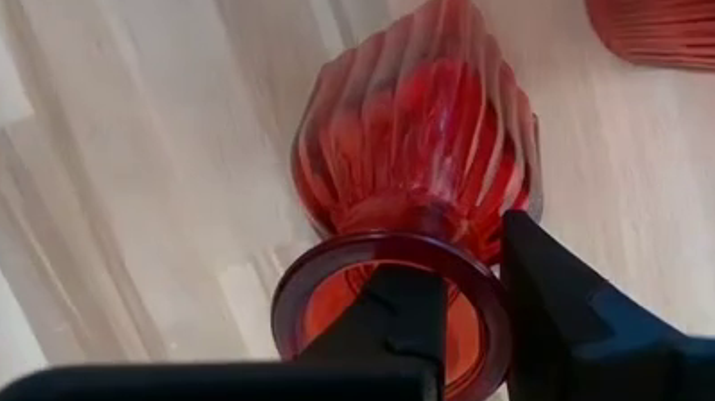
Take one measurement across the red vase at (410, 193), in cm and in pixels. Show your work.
Actual span ≈ 4.4 cm
Endpoints: (292, 169), (503, 212)
Span in the image = √((503 − 292)² + (212 − 169)²) = 215 px
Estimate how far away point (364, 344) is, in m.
0.06
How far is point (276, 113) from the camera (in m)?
0.24
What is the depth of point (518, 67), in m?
0.20
